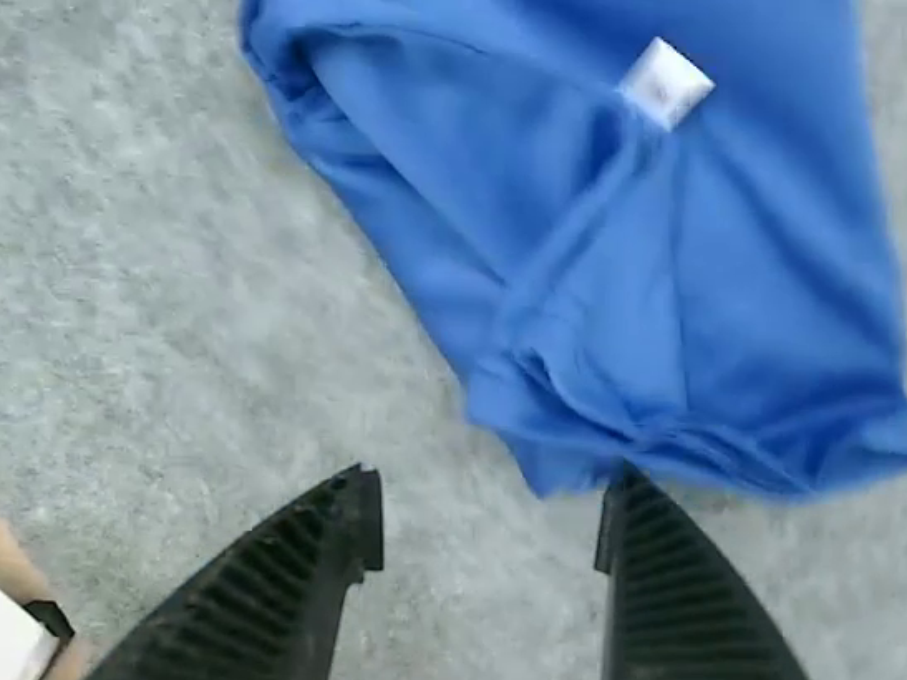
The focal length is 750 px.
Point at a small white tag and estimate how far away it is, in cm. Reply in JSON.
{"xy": [664, 83], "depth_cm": 19.5}
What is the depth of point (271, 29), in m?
0.176
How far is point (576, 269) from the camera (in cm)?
20.5
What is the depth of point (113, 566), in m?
0.254
